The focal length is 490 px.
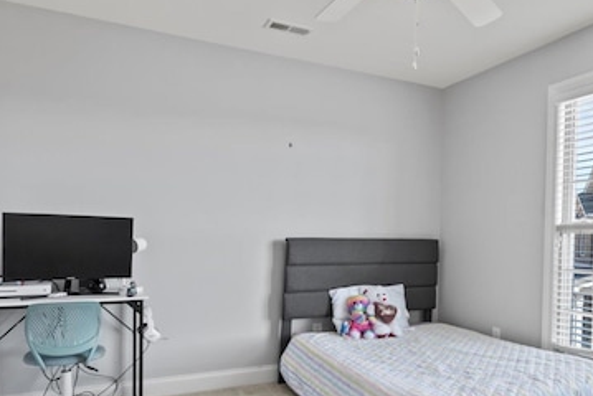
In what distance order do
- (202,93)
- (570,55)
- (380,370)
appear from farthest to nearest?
(202,93) → (570,55) → (380,370)

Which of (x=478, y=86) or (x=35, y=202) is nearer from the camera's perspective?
(x=35, y=202)

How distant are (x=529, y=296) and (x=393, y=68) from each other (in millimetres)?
2220

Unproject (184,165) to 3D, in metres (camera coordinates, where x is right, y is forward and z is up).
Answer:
(-0.81, 3.89, 0.22)

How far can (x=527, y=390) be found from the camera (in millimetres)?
2353

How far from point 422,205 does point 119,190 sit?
262cm

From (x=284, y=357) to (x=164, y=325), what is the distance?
3.05 feet

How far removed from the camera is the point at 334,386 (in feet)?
9.84

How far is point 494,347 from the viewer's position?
329 cm

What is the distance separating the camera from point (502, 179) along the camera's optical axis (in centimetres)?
395

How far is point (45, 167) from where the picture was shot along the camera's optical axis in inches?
142

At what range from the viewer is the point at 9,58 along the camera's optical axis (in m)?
3.58

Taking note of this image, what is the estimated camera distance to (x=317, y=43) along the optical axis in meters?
3.87

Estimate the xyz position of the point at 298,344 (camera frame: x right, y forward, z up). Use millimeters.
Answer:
(23, 3721, -1124)

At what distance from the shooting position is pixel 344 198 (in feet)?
14.4

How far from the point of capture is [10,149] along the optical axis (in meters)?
3.54

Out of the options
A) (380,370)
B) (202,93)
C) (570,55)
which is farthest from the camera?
(202,93)

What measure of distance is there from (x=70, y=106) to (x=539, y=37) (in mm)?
3285

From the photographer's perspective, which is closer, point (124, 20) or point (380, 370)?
point (380, 370)

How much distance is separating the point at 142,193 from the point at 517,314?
2999 millimetres

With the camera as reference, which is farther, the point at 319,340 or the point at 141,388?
the point at 319,340

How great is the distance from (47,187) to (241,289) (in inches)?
59.3

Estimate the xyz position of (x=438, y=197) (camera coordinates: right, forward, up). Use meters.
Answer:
(1.40, 4.72, 0.00)
